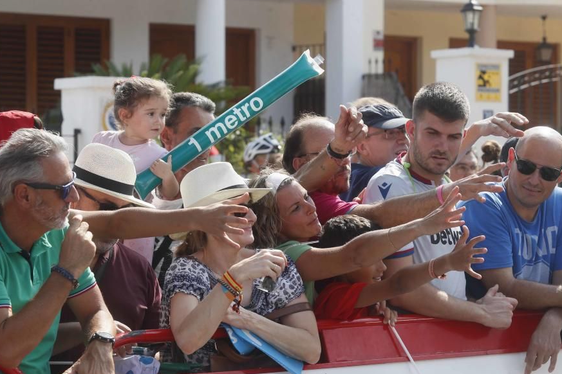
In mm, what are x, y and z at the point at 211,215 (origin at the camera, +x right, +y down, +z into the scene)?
(-250, 103, 3469)

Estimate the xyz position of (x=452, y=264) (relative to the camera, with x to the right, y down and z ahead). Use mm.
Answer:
(684, 309, 3855)

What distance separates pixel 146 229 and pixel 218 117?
1.01 meters

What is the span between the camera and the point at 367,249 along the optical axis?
380 centimetres

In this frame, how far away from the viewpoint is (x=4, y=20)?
635 inches

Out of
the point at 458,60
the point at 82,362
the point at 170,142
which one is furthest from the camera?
the point at 458,60

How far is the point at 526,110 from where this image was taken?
2073cm

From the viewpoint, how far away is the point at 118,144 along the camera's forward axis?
207 inches

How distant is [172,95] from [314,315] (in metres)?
2.08

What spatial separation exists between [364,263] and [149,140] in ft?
6.09

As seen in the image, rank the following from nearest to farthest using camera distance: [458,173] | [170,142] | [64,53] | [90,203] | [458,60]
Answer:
[90,203] → [170,142] → [458,173] → [458,60] → [64,53]

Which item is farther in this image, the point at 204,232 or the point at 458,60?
the point at 458,60

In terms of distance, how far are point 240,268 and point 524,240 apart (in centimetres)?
170

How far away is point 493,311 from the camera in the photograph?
4.23 meters

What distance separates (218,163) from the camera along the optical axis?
3.94 m

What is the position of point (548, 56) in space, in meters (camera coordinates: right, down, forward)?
(5.59, -2.74, 20.28)

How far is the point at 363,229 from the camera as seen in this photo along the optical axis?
4.11 m

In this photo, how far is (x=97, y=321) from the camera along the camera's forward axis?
11.7ft

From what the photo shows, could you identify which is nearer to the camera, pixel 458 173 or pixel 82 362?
pixel 82 362

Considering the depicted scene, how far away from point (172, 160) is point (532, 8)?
15.4 m

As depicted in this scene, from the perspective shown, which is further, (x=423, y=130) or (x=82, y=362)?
(x=423, y=130)

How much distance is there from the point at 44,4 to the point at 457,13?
27.5 feet

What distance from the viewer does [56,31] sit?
1652 cm
